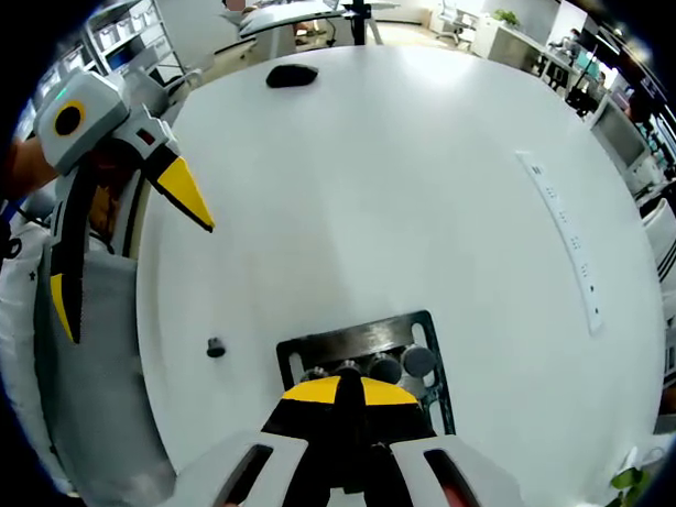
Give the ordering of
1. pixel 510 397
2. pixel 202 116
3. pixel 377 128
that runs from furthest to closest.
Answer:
1. pixel 202 116
2. pixel 377 128
3. pixel 510 397

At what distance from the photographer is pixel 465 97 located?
31.6 centimetres

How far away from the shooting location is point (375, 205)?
0.235 m

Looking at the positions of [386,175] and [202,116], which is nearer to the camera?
[386,175]

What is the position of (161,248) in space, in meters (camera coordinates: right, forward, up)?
(-0.226, 0.236, 0.011)

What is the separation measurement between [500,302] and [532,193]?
18.1 cm

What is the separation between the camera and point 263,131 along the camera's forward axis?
291 millimetres

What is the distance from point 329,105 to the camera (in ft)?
0.999

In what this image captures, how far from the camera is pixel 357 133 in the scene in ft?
0.906

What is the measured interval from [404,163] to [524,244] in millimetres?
174

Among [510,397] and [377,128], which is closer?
[510,397]

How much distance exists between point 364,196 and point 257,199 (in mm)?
119

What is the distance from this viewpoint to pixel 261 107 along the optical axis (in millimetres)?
317

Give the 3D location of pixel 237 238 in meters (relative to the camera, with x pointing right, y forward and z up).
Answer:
(-0.107, 0.231, 0.017)

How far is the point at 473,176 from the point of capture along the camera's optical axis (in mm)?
246

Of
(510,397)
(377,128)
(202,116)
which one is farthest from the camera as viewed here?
(202,116)

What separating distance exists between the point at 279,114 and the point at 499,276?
363mm

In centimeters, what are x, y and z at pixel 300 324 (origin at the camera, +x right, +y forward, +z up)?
(-3.4, 19.7, -6.3)

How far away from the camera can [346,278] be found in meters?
0.209

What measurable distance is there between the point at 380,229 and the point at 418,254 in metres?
0.045

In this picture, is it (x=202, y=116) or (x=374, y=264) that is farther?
(x=202, y=116)

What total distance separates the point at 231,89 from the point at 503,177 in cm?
51.5

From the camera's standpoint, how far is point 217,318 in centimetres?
20.2
